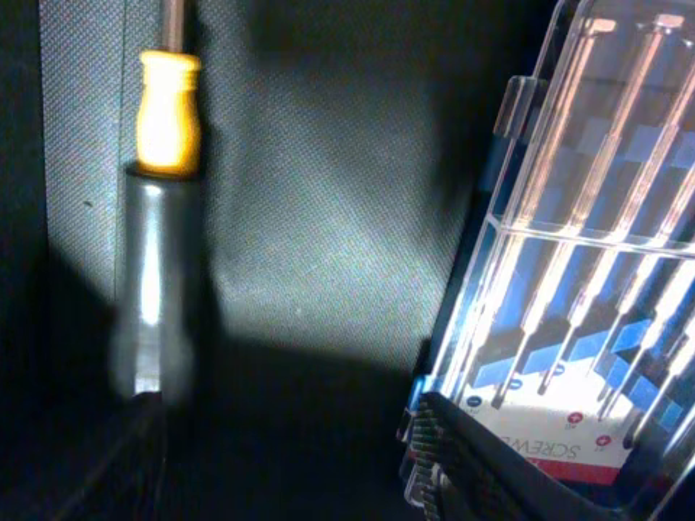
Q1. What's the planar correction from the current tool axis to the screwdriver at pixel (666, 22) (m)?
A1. Shift 0.075 m to the right and 0.075 m up.

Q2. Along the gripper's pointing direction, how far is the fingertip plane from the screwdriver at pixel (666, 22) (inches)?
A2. That'd be 1.3 in.

